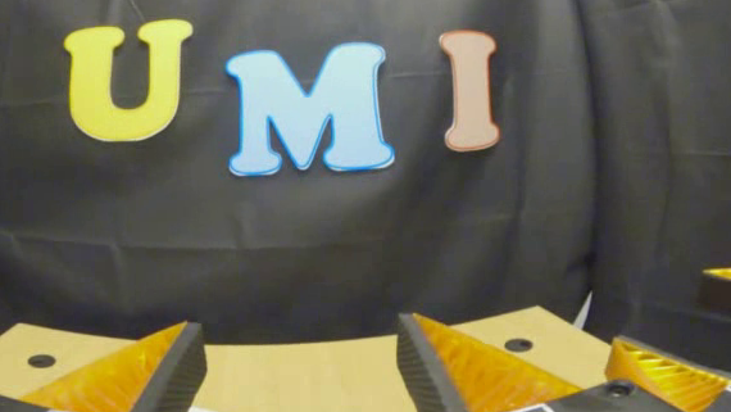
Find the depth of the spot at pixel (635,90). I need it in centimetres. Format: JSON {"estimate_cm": 81.8}
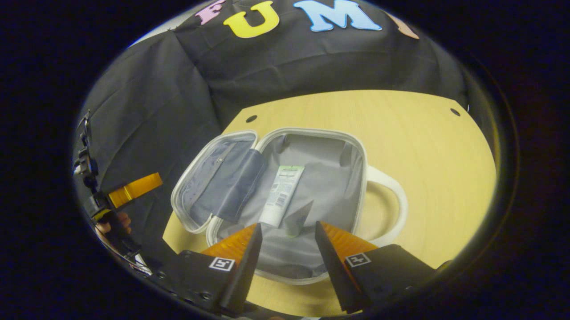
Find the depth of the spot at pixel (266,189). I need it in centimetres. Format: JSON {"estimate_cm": 27.4}
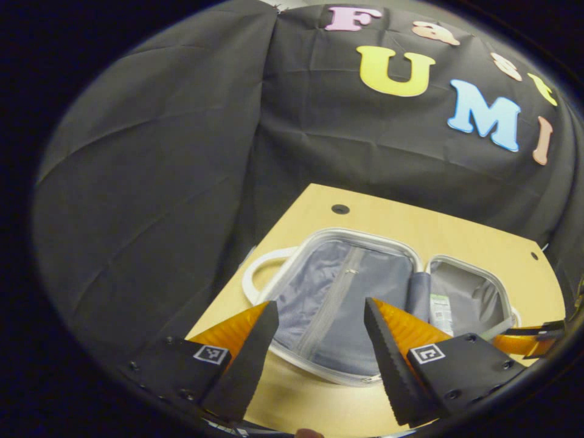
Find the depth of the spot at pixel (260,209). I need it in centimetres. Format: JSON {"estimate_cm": 123.5}
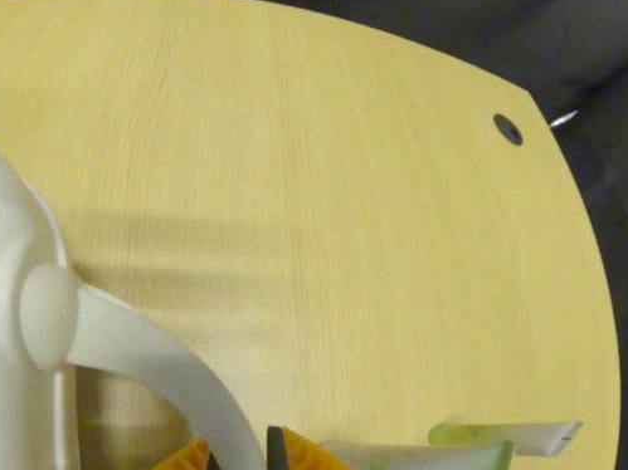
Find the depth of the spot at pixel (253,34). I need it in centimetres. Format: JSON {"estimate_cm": 37.7}
